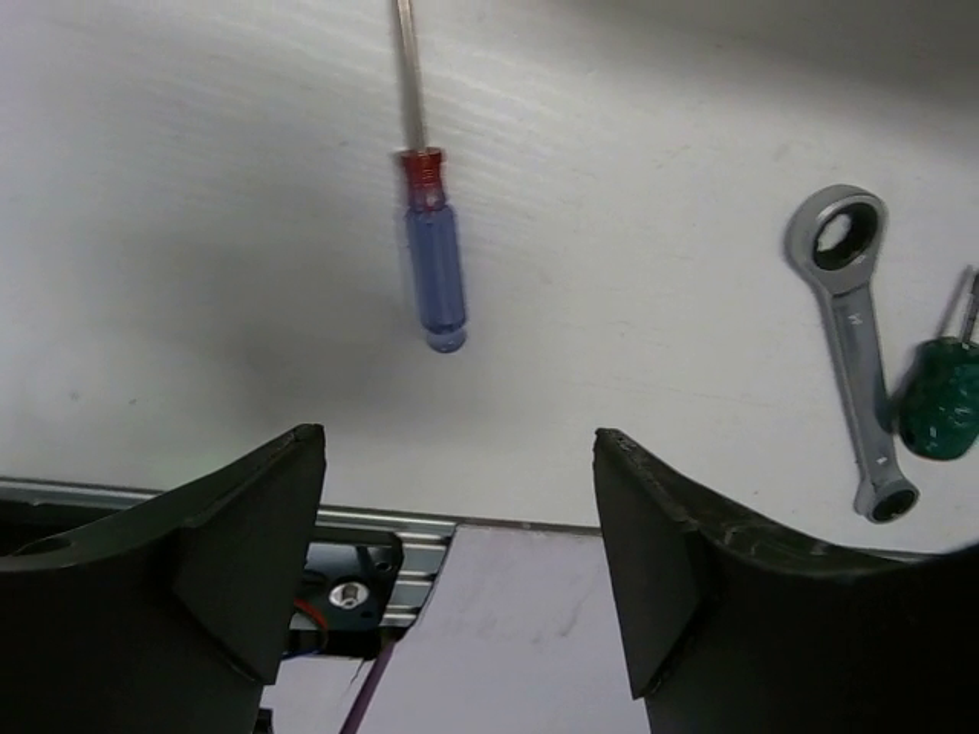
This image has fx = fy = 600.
Operator: Someone faces the lens and wants the long wrench at (857,344). Starting from the thin blue-and-red screwdriver at (433,276), which way should they reach, their left or right?
(1) right
(2) left
Robot: 2
Operator: To start with the rightmost of the two items in the image, which should the arm pick up, the thin blue-and-red screwdriver at (433,276) or the long wrench at (857,344)?
(1) the long wrench
(2) the thin blue-and-red screwdriver
Robot: 1
